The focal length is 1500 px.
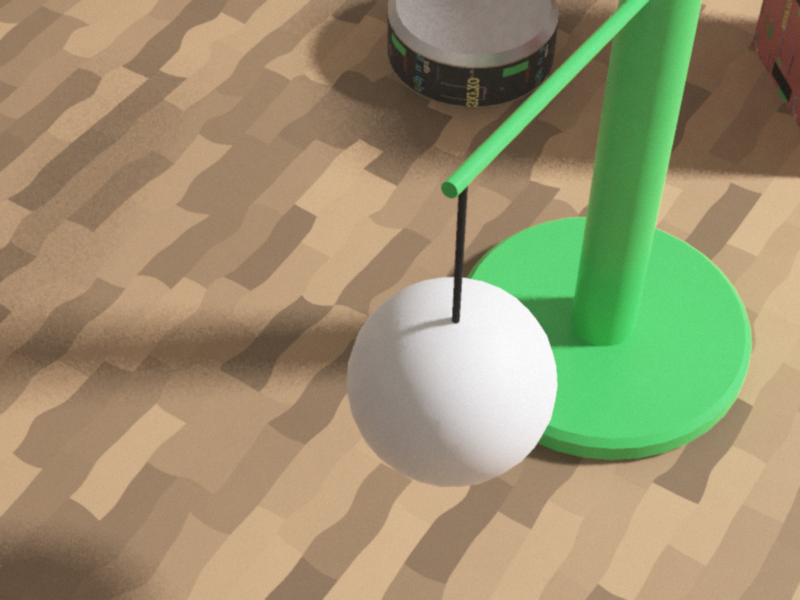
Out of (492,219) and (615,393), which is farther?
(492,219)

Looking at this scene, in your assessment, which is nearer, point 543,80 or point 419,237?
point 419,237

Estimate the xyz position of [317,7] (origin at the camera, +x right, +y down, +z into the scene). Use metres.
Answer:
(-0.044, -0.155, 0.793)

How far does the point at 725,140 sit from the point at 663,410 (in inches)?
7.04

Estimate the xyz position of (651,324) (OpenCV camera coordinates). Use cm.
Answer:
(10.7, 1.0, 64.0)

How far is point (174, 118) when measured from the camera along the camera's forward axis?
2.422ft

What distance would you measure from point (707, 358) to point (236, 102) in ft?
0.89

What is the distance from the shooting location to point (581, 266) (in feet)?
2.00

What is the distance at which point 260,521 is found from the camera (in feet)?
1.95

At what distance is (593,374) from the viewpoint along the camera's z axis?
62.3 cm

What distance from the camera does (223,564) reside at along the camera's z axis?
581 mm

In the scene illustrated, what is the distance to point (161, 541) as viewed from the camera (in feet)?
1.93

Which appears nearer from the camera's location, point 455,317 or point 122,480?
point 455,317

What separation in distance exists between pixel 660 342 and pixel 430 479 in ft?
0.66

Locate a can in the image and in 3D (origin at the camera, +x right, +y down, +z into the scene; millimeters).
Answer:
(472, 48), at (35, -121, 720)

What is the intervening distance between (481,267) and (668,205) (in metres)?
0.10

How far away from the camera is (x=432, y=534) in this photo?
1.935ft

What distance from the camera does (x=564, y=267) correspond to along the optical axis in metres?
0.66
